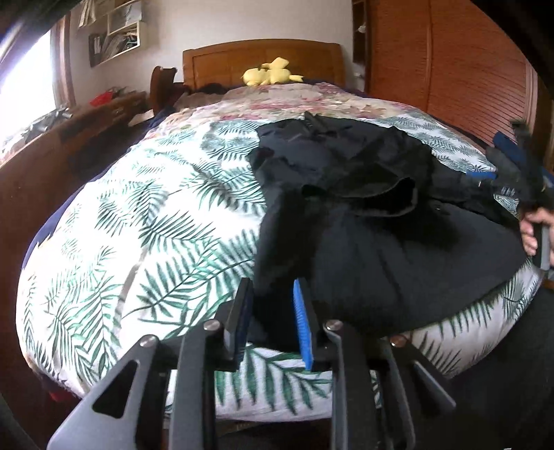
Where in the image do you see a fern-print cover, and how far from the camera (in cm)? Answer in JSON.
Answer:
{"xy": [145, 235], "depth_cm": 22.7}

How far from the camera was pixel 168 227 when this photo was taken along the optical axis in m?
0.239

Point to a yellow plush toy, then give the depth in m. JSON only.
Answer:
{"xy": [270, 71], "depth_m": 1.402}

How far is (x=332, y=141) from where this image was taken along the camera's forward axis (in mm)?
465

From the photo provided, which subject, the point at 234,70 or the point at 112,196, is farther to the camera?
the point at 234,70

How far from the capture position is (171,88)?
1.163m

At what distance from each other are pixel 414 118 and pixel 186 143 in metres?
0.897

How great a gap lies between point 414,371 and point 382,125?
825mm

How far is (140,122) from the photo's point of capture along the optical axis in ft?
3.922

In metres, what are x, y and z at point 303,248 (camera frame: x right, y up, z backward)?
(0.025, -0.016, -0.186)

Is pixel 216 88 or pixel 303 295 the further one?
pixel 216 88

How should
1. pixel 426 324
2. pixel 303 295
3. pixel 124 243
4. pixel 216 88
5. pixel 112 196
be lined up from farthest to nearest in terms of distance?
pixel 216 88 → pixel 112 196 → pixel 124 243 → pixel 426 324 → pixel 303 295

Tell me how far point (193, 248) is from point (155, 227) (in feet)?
0.253

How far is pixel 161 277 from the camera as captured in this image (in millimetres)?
180

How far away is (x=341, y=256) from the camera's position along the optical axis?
17.8cm

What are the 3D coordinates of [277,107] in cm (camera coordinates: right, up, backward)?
(1.4, 59.9, -91.4)

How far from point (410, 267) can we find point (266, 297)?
5.24 inches

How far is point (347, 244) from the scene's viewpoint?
0.619 ft

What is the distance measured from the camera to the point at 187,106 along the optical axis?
117.0cm

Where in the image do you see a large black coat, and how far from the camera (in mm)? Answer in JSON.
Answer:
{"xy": [381, 221], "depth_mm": 209}
